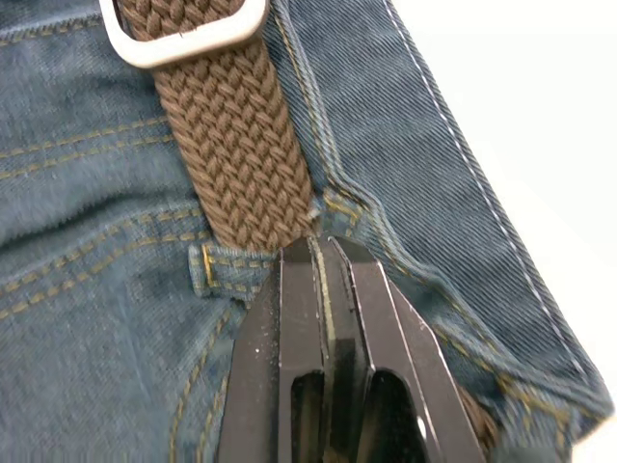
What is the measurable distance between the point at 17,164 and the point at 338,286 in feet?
0.29

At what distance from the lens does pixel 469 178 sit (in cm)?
10.1

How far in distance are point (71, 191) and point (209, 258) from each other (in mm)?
39

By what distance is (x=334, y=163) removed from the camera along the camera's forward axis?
10.0 centimetres

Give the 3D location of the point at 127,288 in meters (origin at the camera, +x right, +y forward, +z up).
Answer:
(-0.044, 0.094, -0.015)

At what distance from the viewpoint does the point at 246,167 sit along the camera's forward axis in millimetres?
97

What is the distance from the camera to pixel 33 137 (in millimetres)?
100

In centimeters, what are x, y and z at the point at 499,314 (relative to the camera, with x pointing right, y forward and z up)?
(4.7, 9.0, -2.1)

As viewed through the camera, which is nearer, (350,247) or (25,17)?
(350,247)

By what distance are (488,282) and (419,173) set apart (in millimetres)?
33

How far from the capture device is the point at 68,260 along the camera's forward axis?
0.09m

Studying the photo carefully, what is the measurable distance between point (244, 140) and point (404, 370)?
6.6 cm

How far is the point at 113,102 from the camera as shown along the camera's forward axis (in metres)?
0.10

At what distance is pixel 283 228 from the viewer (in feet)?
0.32

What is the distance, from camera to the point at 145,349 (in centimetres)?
9.1

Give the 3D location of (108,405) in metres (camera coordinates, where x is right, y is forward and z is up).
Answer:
(-0.046, 0.087, -0.041)

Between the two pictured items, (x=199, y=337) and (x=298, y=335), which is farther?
(x=199, y=337)

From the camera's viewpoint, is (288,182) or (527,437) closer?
(527,437)

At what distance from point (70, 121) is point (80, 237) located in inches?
1.27

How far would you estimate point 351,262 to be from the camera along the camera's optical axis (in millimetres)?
73

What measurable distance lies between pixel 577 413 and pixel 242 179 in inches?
3.53
